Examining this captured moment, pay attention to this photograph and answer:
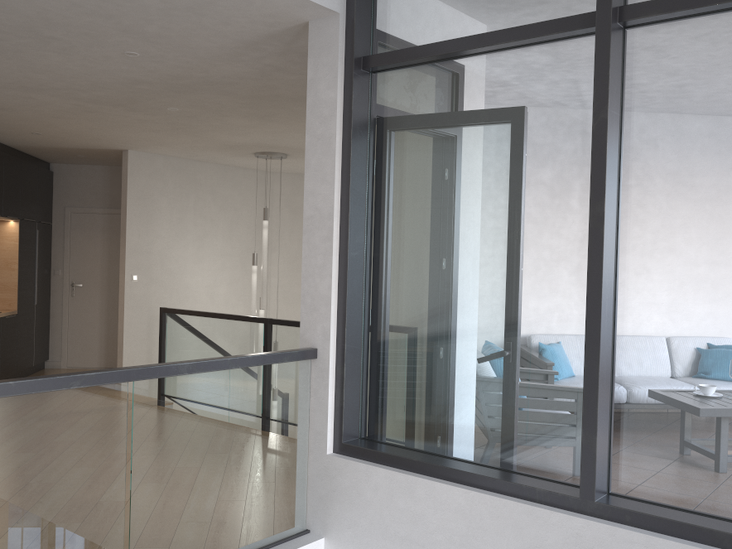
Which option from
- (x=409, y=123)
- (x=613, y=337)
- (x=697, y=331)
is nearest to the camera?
(x=697, y=331)

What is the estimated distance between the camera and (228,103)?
5.56 metres

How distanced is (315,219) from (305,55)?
1.18 metres

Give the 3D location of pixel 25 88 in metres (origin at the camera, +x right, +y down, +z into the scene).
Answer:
(-2.45, -1.34, 5.24)

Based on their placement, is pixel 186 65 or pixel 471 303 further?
pixel 186 65

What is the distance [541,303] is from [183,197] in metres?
6.54

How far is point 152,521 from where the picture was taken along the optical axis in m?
2.87

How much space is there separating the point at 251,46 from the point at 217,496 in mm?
2402

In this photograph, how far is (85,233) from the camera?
9.67 meters

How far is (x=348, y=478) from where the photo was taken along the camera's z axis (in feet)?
11.2

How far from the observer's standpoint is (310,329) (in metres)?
3.58

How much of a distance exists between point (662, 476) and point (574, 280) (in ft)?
2.61

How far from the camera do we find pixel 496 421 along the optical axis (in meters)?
3.14

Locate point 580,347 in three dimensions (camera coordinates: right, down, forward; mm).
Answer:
(846, 288, 2911)

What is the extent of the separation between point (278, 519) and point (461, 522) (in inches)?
35.0

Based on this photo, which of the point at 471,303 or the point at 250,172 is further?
the point at 250,172

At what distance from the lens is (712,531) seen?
8.17 ft

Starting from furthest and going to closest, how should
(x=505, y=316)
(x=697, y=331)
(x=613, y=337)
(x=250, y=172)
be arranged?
(x=250, y=172) → (x=505, y=316) → (x=613, y=337) → (x=697, y=331)

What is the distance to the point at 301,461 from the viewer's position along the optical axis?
3524 mm

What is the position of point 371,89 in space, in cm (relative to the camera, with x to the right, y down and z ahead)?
(3, -90, 357)

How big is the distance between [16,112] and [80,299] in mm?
3994

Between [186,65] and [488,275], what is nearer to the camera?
[488,275]

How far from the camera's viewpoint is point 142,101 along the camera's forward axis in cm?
558
